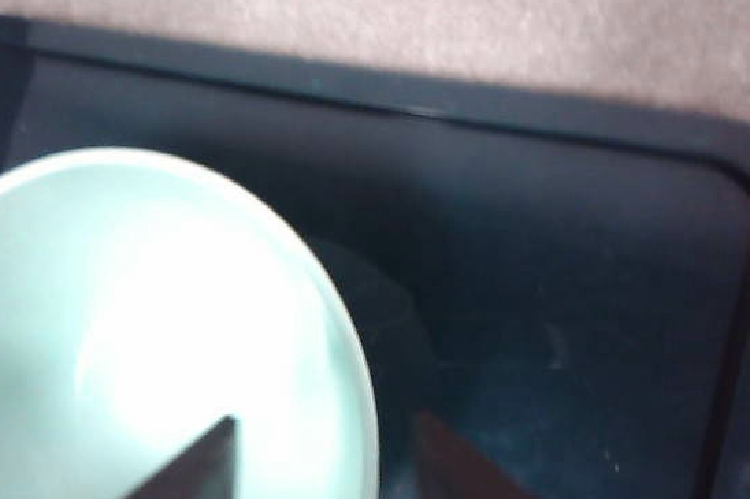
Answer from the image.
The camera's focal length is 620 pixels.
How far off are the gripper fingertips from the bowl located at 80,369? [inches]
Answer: 4 in.
